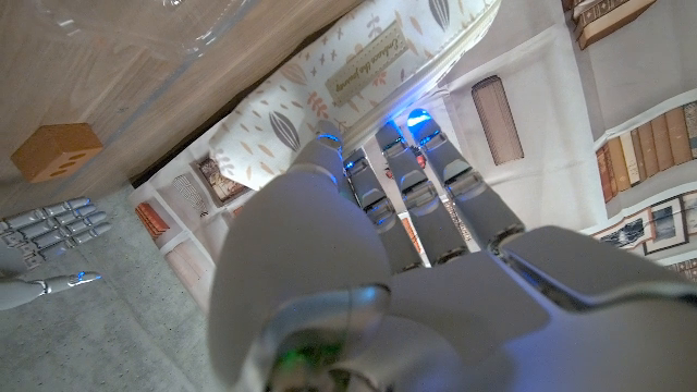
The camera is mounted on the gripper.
Measured from the camera, the surface at (172,129) is 58 centimeters away.
Measured from the camera, the surface at (547,198) is 50 centimeters away.
Measured from the camera, the surface at (195,123) is 63 centimeters away.
Measured from the camera, the surface at (320,22) is 46 centimeters away.
Measured from the camera, the surface at (597,33) is 40 centimeters away.
Measured from the camera, the surface at (97,31) is 23 centimeters away.
The camera is separated from the surface at (589,219) by 48 centimeters.
